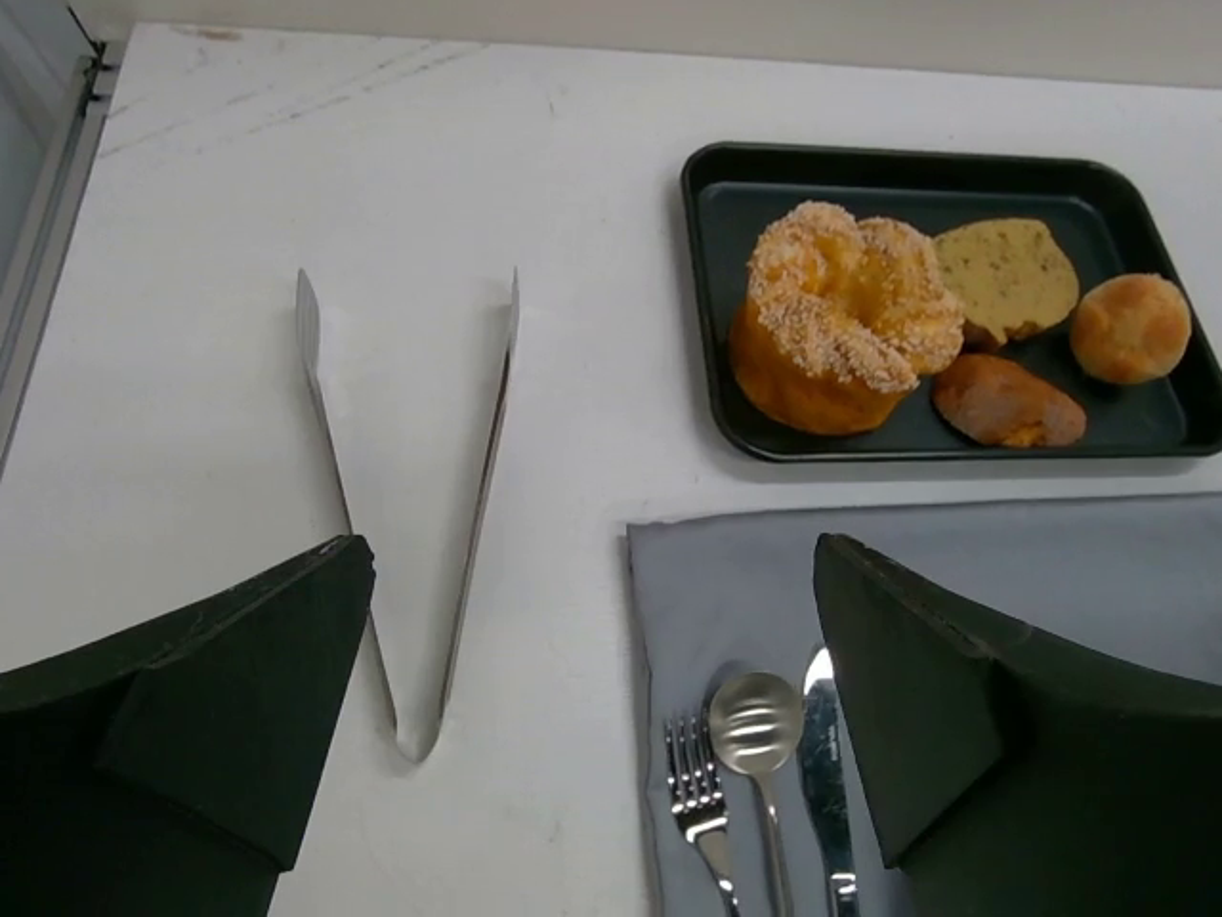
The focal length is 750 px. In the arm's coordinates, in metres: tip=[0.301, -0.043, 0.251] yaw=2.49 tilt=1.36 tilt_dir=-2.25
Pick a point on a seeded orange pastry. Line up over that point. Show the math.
Seeded orange pastry: at (850, 316)
Spot straight below the gripper: (551, 724)
Offset right in the image ≈ 0.162 m
Offset up in the image ≈ 0.215 m
Image right, in the arm's axes = (cos(yaw), sin(yaw)) = (cos(2.49), sin(2.49)) = (-0.795, 0.606)
Image up, in the arm's axes = (-sin(yaw), cos(yaw)) = (-0.606, -0.795)
Move = offset right * image right + offset up * image up = 0.162 * (-0.795, 0.606) + 0.215 * (-0.606, -0.795) = (-0.259, -0.073) m
New position = tip + move = (0.301, -0.043) + (-0.259, -0.073) = (0.042, -0.116) m
Distance to move = sqrt((-0.259)^2 + (-0.073)^2) = 0.269 m
Lined up already (within 0.02 m)? 0.269 >= 0.02, so no
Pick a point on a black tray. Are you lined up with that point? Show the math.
Black tray: at (739, 186)
Spot straight below the gripper: (551, 724)
Offset right in the image ≈ 0.121 m
Offset up in the image ≈ 0.360 m
Image right, in the arm's axes = (cos(yaw), sin(yaw)) = (cos(2.49), sin(2.49)) = (-0.795, 0.606)
Image up, in the arm's axes = (-sin(yaw), cos(yaw)) = (-0.606, -0.795)
Move = offset right * image right + offset up * image up = 0.121 * (-0.795, 0.606) + 0.360 * (-0.606, -0.795) = (-0.314, -0.213) m
New position = tip + move = (0.301, -0.043) + (-0.314, -0.213) = (-0.013, -0.256) m
Distance to move = sqrt((-0.314)^2 + (-0.213)^2) = 0.379 m
Lined up (within 0.02 m)? 0.379 >= 0.02, so no
